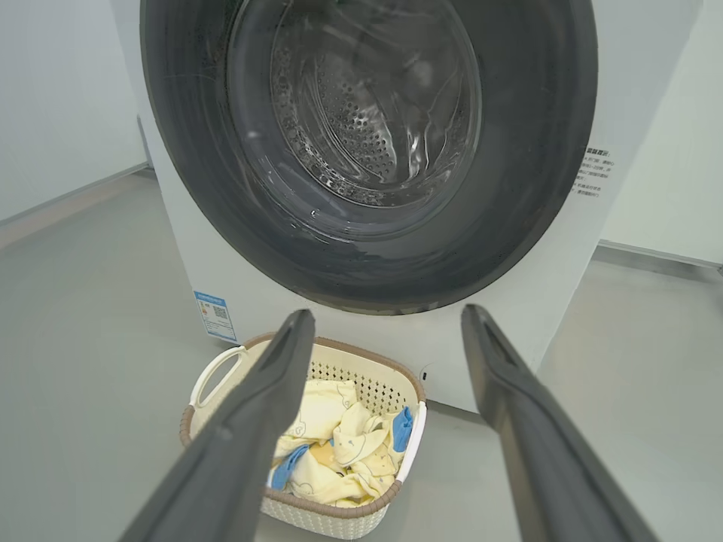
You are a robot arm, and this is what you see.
the spot at (617, 288) distance to camera ... 37 in
camera depth of the spot at (457, 28) ... 13 in
the spot at (86, 89) vs the spot at (453, 274) farther ... the spot at (86, 89)
camera range to the door seen at (368, 144) ... 19 in
the door seen at (368, 144) to the spot at (86, 89) straight line ... 42 in
camera-to-spot at (381, 502) distance ... 15 in
